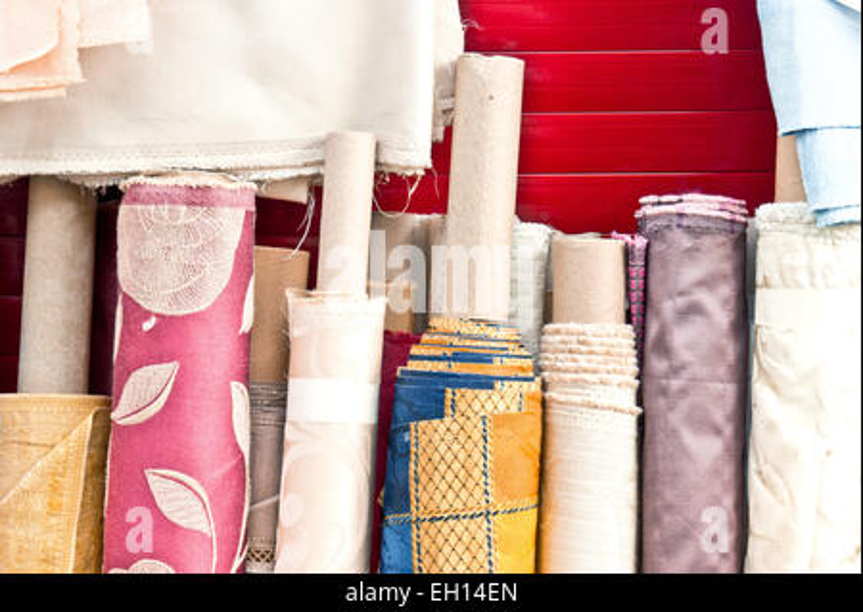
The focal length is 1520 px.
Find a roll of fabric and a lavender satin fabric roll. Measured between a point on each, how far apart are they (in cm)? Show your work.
Roll of fabric: at (181, 378), depth ≈ 161.8 cm
Lavender satin fabric roll: at (693, 388), depth ≈ 157.3 cm
Difference in the image plane ≈ 53.9 cm
Depth difference = 161.8 - 157.3 = 4.5 cm
Distance = sqrt(difference in the image plane^2 + depth difference^2) = sqrt(53.9^2 + 4.5^2) = 54.1 cm
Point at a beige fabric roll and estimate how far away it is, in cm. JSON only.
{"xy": [330, 434], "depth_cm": 160.3}
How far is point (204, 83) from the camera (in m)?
1.738
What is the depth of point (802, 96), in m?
1.575
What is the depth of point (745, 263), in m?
1.630
